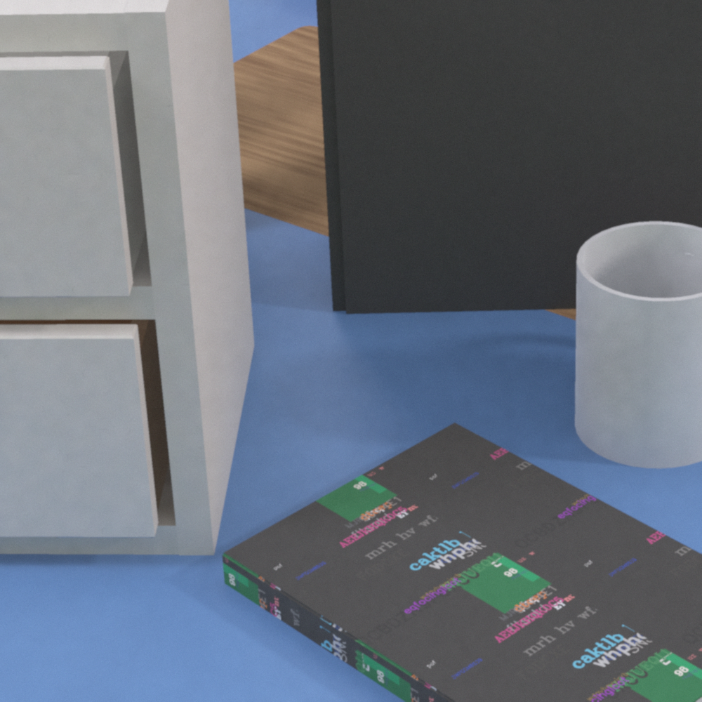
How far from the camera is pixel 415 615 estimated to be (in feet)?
3.392

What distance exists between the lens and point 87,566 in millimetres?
1106

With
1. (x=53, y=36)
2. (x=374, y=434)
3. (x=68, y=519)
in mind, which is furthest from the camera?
(x=374, y=434)

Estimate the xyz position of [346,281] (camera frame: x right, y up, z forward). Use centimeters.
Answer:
(-0.3, 3.9, 128.9)

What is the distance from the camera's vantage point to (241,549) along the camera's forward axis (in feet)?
3.551

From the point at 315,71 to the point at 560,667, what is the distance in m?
0.683

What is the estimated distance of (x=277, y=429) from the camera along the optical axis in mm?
1202

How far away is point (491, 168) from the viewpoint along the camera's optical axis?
1250mm

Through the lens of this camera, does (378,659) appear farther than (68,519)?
No

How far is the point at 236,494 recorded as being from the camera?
1152mm

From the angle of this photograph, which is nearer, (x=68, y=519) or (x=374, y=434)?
(x=68, y=519)

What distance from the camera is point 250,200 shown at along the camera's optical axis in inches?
56.08

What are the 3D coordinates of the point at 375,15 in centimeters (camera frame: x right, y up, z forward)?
(1.3, 17.7, 120.5)

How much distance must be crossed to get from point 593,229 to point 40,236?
375 mm

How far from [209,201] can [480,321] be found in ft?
0.799

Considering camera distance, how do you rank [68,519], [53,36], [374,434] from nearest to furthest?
[53,36], [68,519], [374,434]

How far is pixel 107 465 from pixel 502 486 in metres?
0.194

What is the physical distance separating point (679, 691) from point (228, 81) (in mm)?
395

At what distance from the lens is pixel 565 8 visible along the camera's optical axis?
3.937ft

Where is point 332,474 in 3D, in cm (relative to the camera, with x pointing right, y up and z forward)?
(-0.9, -6.3, 116.4)

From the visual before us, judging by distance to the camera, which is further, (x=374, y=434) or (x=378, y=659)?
(x=374, y=434)

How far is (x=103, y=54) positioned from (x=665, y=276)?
31.2cm

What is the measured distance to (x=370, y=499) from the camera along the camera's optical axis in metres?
1.113
